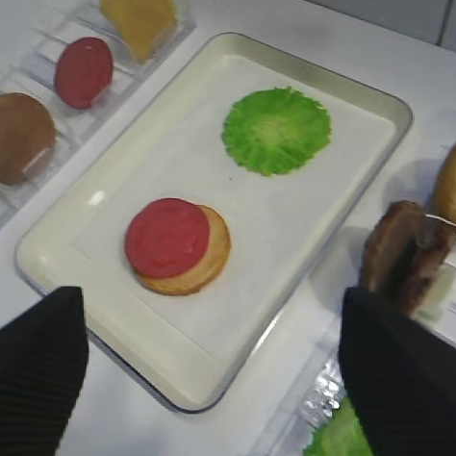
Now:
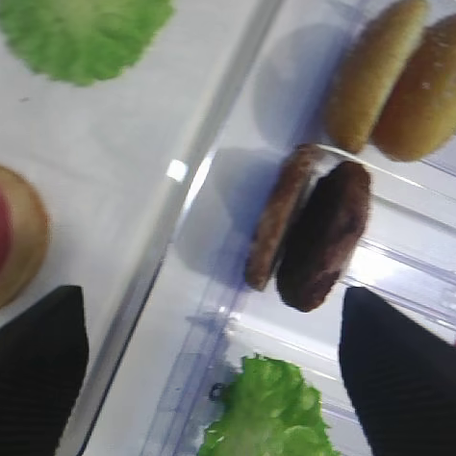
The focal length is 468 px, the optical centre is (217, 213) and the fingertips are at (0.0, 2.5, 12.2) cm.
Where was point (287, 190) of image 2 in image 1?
[391, 215]
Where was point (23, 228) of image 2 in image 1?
[216, 244]
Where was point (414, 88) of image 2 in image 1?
out of view
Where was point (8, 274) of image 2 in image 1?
[200, 268]
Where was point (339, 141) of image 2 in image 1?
[439, 213]
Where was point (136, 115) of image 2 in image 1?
[296, 196]
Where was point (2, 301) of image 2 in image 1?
[192, 287]
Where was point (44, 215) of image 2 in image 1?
[229, 243]
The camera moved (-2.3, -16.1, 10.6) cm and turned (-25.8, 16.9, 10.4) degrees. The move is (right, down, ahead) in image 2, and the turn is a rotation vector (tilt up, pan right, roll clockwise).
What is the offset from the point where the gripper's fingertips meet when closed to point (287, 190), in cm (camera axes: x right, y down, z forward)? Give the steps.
Match in image 1: (391, 215)
Lens distortion: small
Without the rotation = (391, 215) rotated by (25.8, -16.9, -10.4) degrees = (232, -26)
Parallax in y = -26 − 190 = -216 px
Pixels from centre = -26 − 213 = -239 px
Depth = (focal length × move down − pixels from centre × move ahead) / parallax = (468 × (-16.1) − (-239) × 10.6) / (-216) = (-7534.8 − (-2533.4)) / (-216) = -5001.4 / (-216) = 23.2 cm
Right of the camera = (x − centre x) × depth / focal length = (287 − 217) × 23.2 / 468 = 3.5 cm
Down from the camera = (y − centre y) × depth / focal length = (190 − 213) × 23.2 / 468 = -1.1 cm
Offset = (right, down, depth) − fingertips = (3.5, -1.1, 23.2) − (0.0, 2.5, 12.2) = (3.5, -3.6, 11.0) cm
If I closed now, would that point be between the fingertips? no
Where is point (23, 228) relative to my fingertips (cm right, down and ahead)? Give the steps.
Match in image 1: (216, 244)
Lens distortion: small
Without the rotation = (216, 244) rotated by (25.8, -16.9, -10.4) degrees = (52, 33)
Parallax in y = 33 − 228 = -195 px
Pixels from centre = 33 − 213 = -180 px
Depth = (focal length × move down − pixels from centre × move ahead) / parallax = (468 × (-16.1) − (-180) × 10.6) / (-195) = (-7534.8 − (-1908)) / (-195) = -5626.8 / (-195) = 28.9 cm
Right of the camera = (x − centre x) × depth / focal length = (23 − 217) × 28.9 / 468 = -12.0 cm
Down from the camera = (y − centre y) × depth / focal length = (228 − 213) × 28.9 / 468 = 0.9 cm
Offset = (right, down, depth) − fingertips = (-12.0, 0.9, 28.9) − (0.0, 2.5, 12.2) = (-12.0, -1.6, 16.7) cm
If I closed now, would that point be between the fingertips? no
